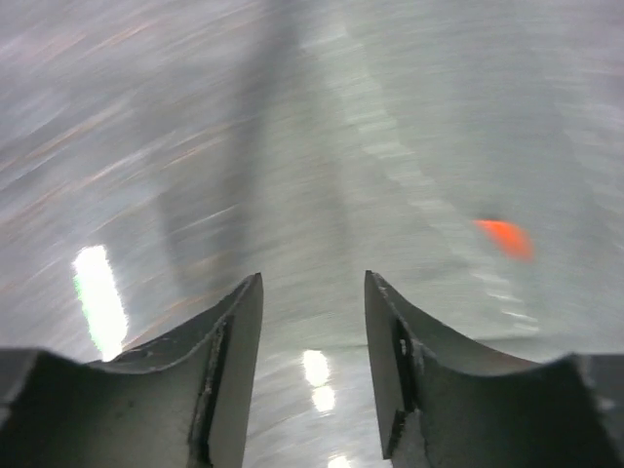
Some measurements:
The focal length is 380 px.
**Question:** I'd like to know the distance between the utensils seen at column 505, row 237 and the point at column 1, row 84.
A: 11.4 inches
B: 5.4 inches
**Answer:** A: 11.4 inches

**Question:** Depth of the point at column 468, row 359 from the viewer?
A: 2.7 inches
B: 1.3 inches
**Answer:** A: 2.7 inches

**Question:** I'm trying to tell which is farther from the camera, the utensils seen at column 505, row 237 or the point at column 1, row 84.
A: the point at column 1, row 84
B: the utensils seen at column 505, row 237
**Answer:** B: the utensils seen at column 505, row 237

